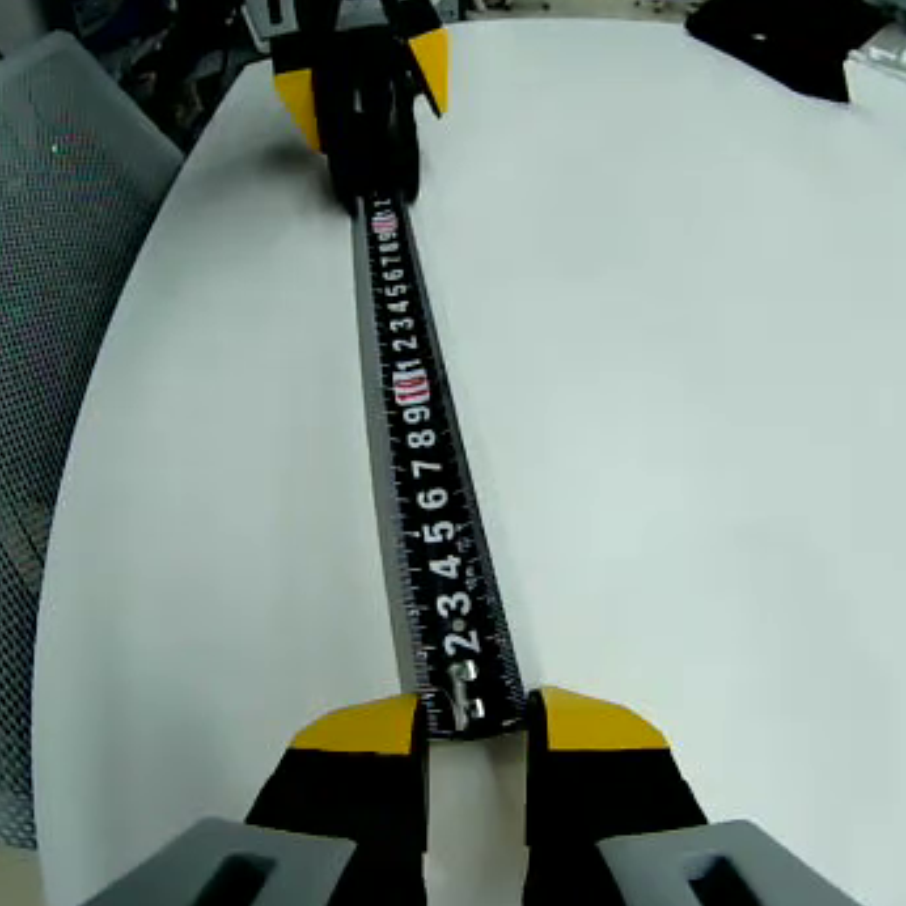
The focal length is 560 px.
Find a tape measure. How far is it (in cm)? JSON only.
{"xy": [441, 582], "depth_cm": 13.4}
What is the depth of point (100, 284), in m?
0.266
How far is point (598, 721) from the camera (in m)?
0.089
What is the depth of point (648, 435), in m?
0.177
